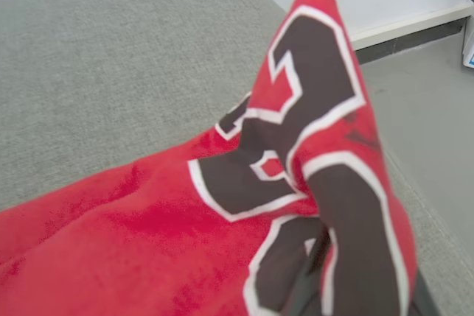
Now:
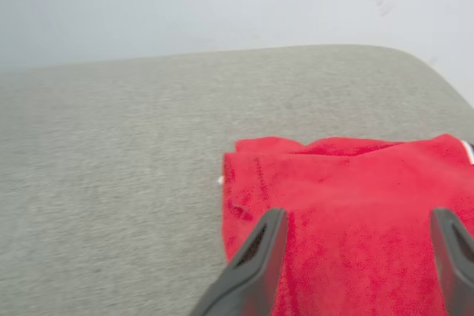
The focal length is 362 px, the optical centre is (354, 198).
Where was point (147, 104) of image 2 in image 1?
out of view
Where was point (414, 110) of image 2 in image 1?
[210, 92]
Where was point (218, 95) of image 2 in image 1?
out of view
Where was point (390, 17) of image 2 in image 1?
out of view
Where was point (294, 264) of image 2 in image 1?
out of view
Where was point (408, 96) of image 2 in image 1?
[204, 65]
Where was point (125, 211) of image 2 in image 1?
out of view
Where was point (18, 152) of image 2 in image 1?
out of view
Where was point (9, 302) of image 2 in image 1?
out of view
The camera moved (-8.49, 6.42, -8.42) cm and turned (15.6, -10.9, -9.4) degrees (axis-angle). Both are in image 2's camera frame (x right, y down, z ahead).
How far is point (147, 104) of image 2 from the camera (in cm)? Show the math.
In image 1: out of view, so can't triangulate
Depth by eye ≈ 26.9 cm
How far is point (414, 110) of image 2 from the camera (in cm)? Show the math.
In image 1: (210, 92)
Lens distortion: small
Corrected for the turn = (210, 92) rotated by (-15.6, 10.9, 9.4) degrees = (299, 181)
Shift in x = 299 − 414 = -115 px
Pixels from centre = 299 − 354 = -55 px
Depth = (focal length × move right − pixels from centre × move ahead) / shift = (362 × (-8.49) − (-55) × (-8.42)) / (-115) = (-3073.38 − 463.1) / (-115) = -3536.48 / (-115) = 30.8 cm
